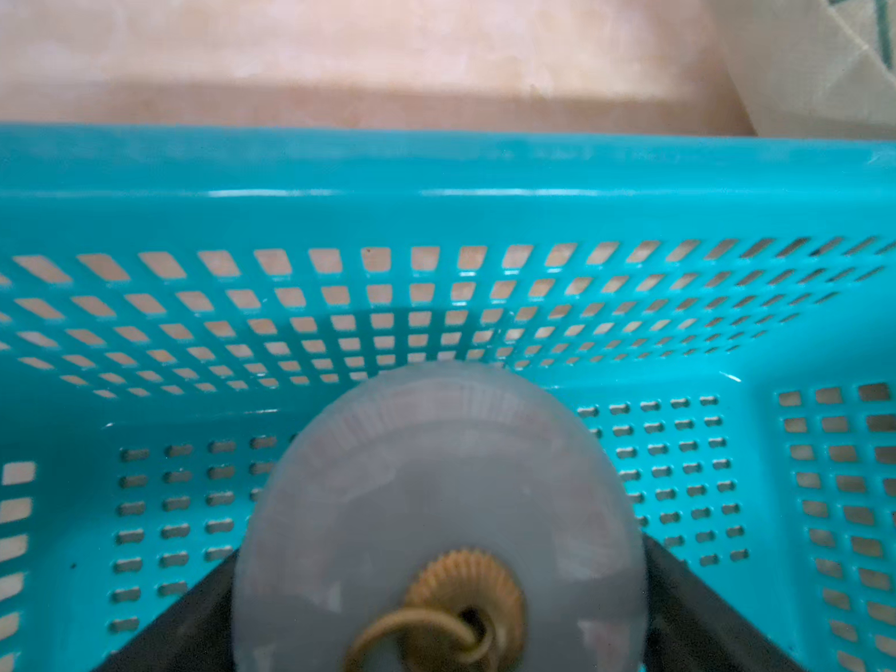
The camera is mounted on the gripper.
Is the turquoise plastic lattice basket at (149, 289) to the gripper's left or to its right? left
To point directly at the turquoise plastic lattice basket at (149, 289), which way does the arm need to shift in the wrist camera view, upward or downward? up
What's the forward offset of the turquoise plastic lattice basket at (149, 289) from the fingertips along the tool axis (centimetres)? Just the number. 1.7
